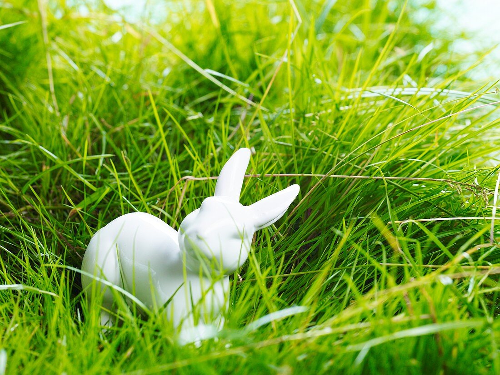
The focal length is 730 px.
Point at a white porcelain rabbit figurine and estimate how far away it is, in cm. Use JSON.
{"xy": [183, 254], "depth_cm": 33.3}
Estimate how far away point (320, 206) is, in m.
0.399
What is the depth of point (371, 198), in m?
0.411
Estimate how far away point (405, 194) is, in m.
0.408
